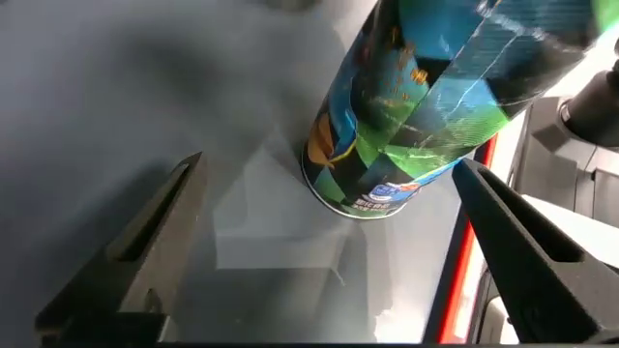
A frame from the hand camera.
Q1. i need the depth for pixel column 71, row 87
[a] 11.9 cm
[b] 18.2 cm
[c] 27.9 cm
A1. [b] 18.2 cm

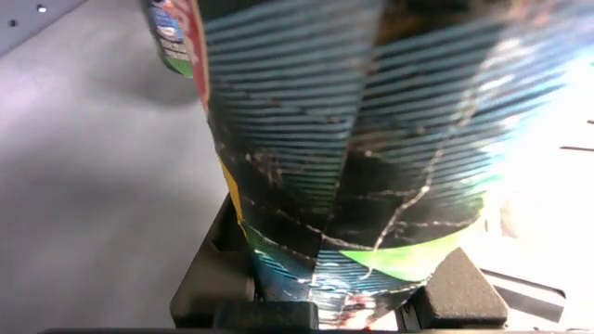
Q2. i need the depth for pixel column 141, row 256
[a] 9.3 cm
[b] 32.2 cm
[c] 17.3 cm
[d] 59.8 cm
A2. [c] 17.3 cm

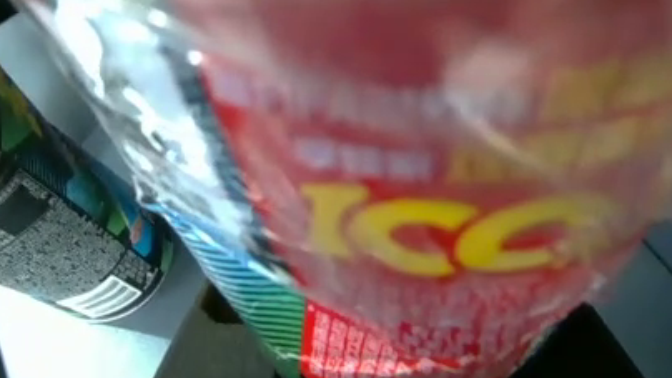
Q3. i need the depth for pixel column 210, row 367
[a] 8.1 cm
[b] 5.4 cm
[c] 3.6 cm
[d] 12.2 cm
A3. [a] 8.1 cm

